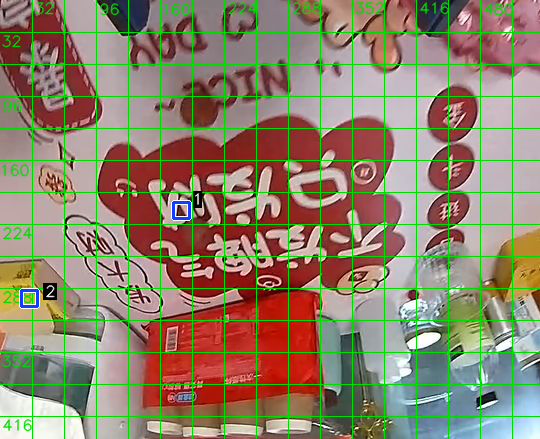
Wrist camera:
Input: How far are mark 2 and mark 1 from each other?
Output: About 12.5 in
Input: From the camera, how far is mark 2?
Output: About 19.8 in
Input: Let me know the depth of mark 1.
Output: About 16.8 in
